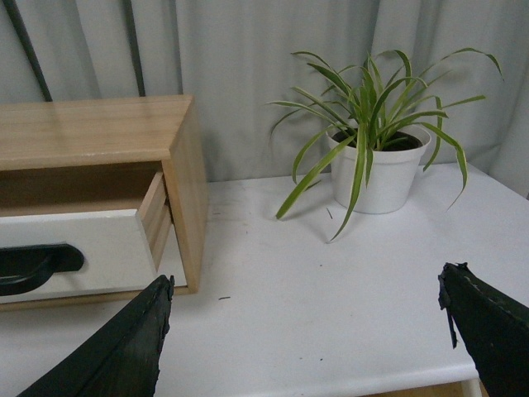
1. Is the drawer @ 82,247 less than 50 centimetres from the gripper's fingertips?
yes
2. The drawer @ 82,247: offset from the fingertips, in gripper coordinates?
15.9 centimetres left; 9.7 centimetres down; 13.8 centimetres forward
